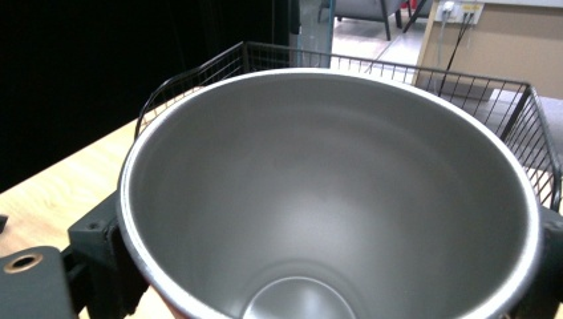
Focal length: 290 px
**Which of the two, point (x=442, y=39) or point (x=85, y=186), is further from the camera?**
point (x=442, y=39)

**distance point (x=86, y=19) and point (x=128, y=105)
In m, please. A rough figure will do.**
0.3

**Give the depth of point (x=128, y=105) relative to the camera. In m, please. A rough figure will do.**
1.2

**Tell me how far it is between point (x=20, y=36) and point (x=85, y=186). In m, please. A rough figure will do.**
0.8

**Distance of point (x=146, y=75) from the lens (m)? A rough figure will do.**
1.3

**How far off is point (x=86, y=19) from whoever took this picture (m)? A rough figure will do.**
1.0

